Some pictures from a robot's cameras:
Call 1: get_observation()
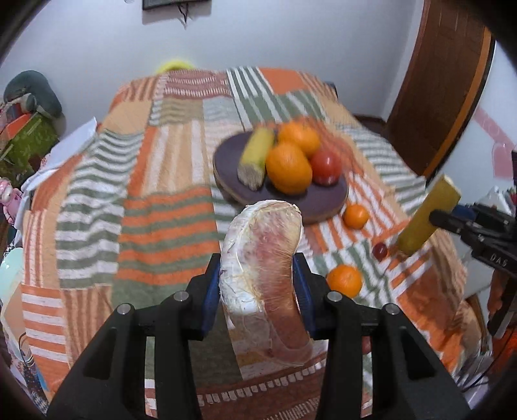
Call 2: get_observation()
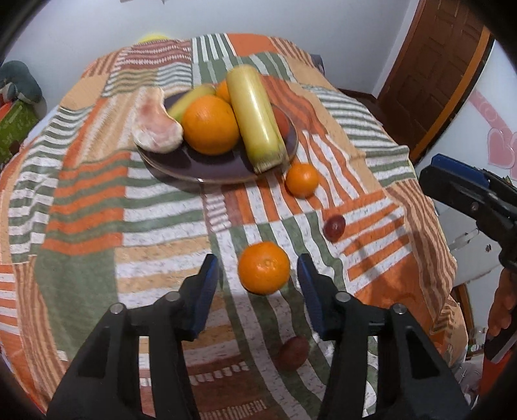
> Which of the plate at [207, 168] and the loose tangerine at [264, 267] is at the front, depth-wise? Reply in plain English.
The nearer one is the loose tangerine.
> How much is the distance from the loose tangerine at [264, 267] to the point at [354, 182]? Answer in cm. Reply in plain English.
Estimated: 16.6 cm.
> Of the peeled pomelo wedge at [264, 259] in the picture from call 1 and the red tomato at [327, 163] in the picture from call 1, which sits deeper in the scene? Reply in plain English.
The red tomato is further.
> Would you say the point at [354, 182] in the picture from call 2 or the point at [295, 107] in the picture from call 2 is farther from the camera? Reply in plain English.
That would be the point at [295, 107] in the picture from call 2.
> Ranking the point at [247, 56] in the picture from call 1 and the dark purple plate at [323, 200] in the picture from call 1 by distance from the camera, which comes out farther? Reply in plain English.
It's the point at [247, 56] in the picture from call 1.
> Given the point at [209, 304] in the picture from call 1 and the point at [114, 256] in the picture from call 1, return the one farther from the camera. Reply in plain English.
Farther: the point at [114, 256] in the picture from call 1
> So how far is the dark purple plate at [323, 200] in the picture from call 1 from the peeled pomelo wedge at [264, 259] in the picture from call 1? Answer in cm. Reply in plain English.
Just about 17.0 cm.
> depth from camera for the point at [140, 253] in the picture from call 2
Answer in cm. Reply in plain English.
I'd estimate 13.7 cm.
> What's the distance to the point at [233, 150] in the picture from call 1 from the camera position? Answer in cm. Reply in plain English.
Estimated at 27.6 cm.
